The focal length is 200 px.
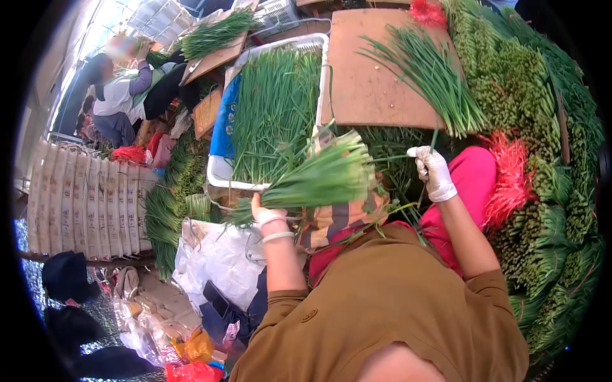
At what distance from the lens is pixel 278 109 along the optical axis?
2.287 feet

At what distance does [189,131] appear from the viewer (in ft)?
3.989

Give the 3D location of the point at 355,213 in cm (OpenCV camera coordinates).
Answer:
(10.0, 5.2, 44.9)

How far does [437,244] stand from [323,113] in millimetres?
473

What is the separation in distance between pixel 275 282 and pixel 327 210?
0.663ft

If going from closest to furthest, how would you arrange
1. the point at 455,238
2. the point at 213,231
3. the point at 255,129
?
the point at 455,238 → the point at 213,231 → the point at 255,129

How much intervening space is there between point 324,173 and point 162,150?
1347mm

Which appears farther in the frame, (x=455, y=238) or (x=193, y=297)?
(x=193, y=297)

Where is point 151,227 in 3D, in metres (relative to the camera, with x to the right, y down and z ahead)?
(-1.088, 0.242, 0.971)

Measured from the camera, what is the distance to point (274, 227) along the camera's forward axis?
447 mm

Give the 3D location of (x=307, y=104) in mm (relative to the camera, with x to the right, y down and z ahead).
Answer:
(-22, -323, 678)

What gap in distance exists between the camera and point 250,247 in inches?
23.27

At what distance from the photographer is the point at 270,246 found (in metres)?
0.427

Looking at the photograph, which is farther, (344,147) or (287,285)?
(344,147)

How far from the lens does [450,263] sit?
0.359m

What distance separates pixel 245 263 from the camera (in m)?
0.579

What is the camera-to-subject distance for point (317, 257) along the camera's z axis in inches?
19.09

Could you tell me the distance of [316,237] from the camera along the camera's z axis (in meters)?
0.445

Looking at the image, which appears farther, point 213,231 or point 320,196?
point 213,231

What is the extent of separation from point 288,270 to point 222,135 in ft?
2.041

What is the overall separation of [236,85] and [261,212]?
65.1cm

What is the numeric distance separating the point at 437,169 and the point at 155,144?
1568 mm

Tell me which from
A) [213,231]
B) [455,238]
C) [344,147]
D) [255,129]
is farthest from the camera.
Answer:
[255,129]
